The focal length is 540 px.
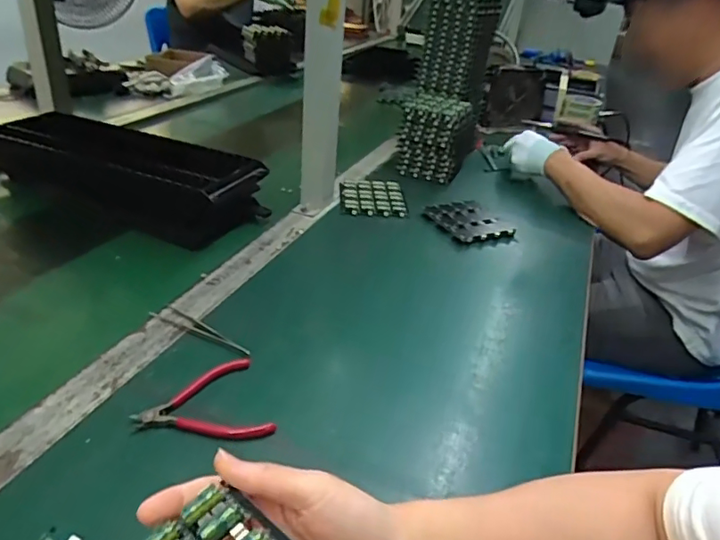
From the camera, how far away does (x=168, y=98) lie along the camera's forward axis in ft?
4.529

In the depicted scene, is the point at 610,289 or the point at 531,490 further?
the point at 610,289

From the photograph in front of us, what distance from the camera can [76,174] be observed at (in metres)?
0.773

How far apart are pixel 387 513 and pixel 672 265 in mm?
858

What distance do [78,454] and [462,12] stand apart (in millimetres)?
954

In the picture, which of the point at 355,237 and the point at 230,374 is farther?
the point at 355,237

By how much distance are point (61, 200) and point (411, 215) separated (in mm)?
541

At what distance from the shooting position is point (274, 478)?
0.931 feet

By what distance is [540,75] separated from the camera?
1259 millimetres

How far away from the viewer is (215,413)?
1.558ft

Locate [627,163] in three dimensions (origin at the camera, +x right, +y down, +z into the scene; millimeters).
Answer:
(569, -226, 1144)

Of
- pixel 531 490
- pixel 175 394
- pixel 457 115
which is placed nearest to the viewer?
pixel 531 490

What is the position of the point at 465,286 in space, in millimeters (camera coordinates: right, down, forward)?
(140, 22, 713)

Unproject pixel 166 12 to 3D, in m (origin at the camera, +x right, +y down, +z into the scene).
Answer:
(-0.857, -1.140, 2.380)

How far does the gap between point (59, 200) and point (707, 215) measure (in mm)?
966

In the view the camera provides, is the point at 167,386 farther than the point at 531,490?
Yes

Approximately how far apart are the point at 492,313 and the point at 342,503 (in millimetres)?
409

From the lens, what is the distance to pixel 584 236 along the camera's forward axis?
0.879 metres

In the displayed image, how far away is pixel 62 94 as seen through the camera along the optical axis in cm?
104.2

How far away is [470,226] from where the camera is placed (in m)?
0.823

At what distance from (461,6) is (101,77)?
0.919 metres

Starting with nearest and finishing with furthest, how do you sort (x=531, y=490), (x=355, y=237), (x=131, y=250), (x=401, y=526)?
1. (x=401, y=526)
2. (x=531, y=490)
3. (x=131, y=250)
4. (x=355, y=237)

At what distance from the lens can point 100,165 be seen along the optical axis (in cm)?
74.2
